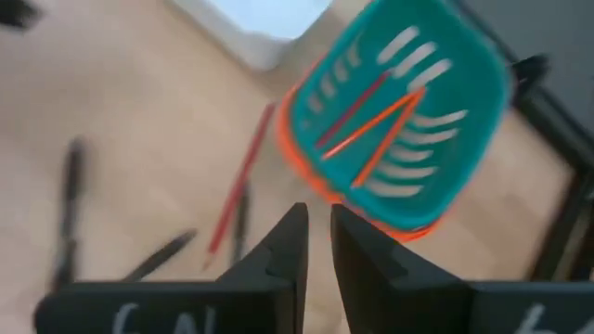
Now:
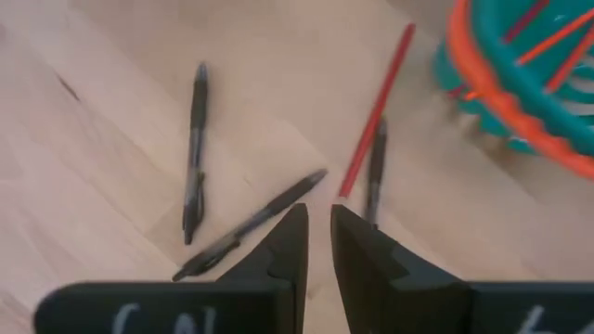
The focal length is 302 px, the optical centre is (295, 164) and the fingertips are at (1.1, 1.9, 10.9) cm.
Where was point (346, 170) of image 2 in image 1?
[215, 229]
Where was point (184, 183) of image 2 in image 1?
[54, 250]
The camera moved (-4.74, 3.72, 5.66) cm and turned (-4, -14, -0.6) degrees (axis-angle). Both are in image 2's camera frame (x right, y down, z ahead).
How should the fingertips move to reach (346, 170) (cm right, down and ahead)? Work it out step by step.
Same point in image 1: (215, 229)
Lens distortion: small
Corrected for the turn = (215, 229) rotated by (4, 14, 0.6) degrees = (291, 205)
Shift in x = 291 − 346 = -55 px
Pixels from centre = 291 − 295 = -4 px
Depth = (focal length × move right − pixels from centre × move ahead) ÷ shift = (302 × (-4.74) − (-4) × 5.66) ÷ (-55) = (-1431.48 − (-22.64)) ÷ (-55) = -1408.84 ÷ (-55) = 25.6 cm
Right of the camera = (x − centre x) × depth ÷ focal length = (346 − 295) × 25.6 ÷ 302 = 4.3 cm
Down from the camera = (y − centre y) × depth ÷ focal length = (170 − 164) × 25.6 ÷ 302 = 0.5 cm
From the fingertips = (right, down, depth) − fingertips = (4.3, 0.5, 25.6) − (1.1, 1.9, 10.9) = (3.2, -1.4, 14.7) cm
If I closed now, would that point be between the fingertips? no
